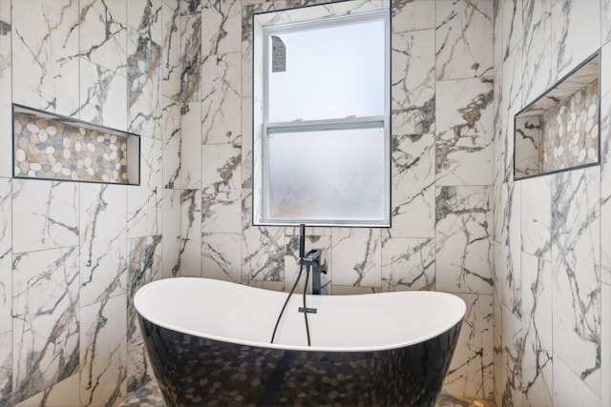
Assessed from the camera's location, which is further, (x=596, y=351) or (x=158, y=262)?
(x=158, y=262)

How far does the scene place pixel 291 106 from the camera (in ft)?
8.16

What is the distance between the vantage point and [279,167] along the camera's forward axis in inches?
97.7

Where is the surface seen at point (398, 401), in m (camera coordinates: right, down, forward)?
(0.34, 0.73, 1.23)

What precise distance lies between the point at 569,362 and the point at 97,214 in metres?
2.17

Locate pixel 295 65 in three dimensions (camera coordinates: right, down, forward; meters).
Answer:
(-0.07, -1.02, 2.49)

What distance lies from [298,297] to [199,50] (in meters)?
1.86

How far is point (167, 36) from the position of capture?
235 cm

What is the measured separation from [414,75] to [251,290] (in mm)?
1656

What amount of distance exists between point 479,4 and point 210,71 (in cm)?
176

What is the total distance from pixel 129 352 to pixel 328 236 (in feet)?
4.65

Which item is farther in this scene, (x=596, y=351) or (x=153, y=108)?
(x=153, y=108)

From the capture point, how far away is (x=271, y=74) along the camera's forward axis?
2527 millimetres

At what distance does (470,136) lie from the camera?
6.51 ft

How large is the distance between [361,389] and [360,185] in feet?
4.54

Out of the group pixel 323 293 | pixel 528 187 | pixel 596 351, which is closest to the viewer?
pixel 596 351

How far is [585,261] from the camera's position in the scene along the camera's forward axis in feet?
3.33

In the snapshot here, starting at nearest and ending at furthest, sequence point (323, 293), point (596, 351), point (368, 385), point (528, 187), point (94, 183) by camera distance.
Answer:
point (596, 351)
point (368, 385)
point (528, 187)
point (94, 183)
point (323, 293)

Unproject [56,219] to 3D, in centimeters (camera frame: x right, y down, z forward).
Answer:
(-119, 8, 161)

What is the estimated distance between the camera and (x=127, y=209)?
2023 millimetres

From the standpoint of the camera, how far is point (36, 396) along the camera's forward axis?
5.03 feet

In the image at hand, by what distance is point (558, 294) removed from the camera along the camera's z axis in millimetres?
1189

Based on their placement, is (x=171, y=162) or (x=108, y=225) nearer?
(x=108, y=225)
